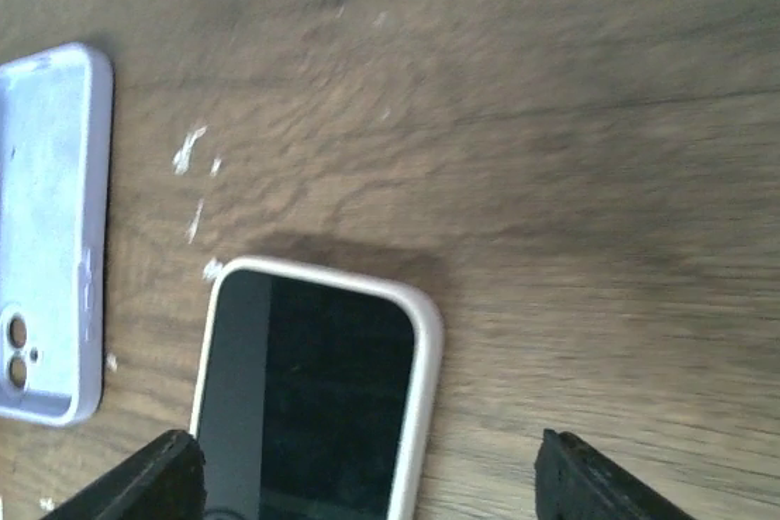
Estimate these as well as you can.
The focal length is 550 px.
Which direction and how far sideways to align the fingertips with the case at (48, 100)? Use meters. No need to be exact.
0.14 m to the left

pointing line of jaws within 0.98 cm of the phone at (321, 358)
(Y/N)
N

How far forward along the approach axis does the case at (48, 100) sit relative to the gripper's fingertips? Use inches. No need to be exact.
7 in

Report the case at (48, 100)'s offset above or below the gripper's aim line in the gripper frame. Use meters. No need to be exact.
0.04 m up

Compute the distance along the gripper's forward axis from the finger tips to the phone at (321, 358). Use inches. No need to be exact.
2 in

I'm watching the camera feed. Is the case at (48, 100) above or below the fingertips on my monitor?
above

